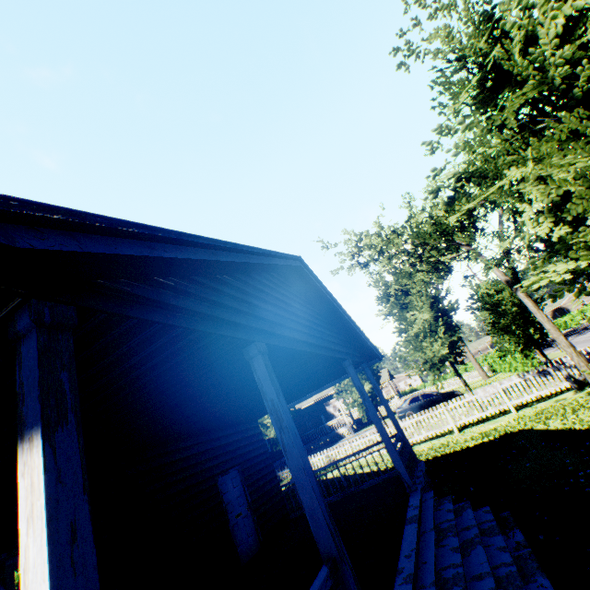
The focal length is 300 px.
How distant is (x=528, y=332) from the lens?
1549cm

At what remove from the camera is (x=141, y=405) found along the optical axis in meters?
4.21

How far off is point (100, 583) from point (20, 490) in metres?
6.05

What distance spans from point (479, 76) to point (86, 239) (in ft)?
13.6

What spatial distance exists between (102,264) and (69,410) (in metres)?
0.97

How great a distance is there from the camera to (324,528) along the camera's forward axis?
309 centimetres

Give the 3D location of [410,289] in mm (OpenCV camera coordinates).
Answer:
(6624, -290, 16891)

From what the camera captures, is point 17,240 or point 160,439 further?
point 160,439

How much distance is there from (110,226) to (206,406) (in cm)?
504

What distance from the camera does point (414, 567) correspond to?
414cm

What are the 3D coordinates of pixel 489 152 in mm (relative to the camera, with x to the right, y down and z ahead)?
(2344, -1712, 3547)

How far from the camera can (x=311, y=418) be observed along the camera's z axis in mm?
34312

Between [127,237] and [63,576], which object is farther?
[127,237]

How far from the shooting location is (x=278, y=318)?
17.2ft

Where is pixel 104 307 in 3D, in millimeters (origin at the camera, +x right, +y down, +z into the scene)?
(-1386, 91, 2148)

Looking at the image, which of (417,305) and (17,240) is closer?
(17,240)

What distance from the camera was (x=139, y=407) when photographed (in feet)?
13.9

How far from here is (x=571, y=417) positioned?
1033 centimetres

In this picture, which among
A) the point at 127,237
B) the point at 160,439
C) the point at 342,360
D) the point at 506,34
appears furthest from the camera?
the point at 342,360

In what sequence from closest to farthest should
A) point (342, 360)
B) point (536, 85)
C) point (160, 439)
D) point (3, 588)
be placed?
1. point (536, 85)
2. point (3, 588)
3. point (160, 439)
4. point (342, 360)

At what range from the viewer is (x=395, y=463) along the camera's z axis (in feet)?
23.9

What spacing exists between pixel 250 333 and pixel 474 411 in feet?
49.2

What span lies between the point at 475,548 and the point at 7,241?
699 cm
